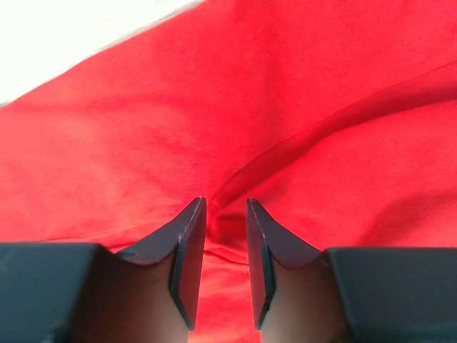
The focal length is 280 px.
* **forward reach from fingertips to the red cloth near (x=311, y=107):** 2.8 centimetres
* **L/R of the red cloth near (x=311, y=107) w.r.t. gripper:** right
